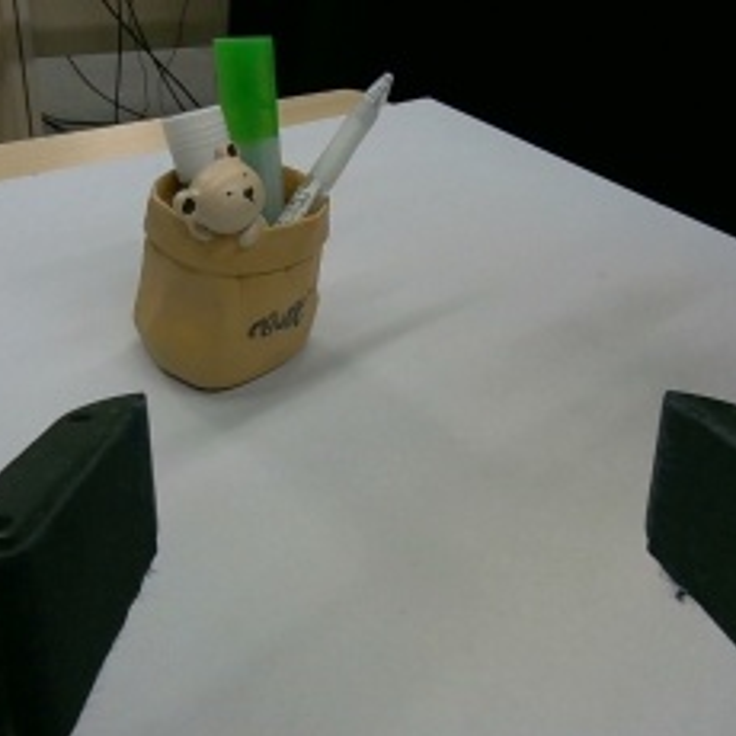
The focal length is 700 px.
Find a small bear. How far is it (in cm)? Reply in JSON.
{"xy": [219, 203], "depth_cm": 24.7}
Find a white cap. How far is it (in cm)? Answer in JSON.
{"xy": [196, 129], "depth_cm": 27.8}
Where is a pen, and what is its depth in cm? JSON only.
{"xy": [337, 164], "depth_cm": 30.3}
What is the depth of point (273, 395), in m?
0.315
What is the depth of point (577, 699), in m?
0.226
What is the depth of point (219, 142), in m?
0.282
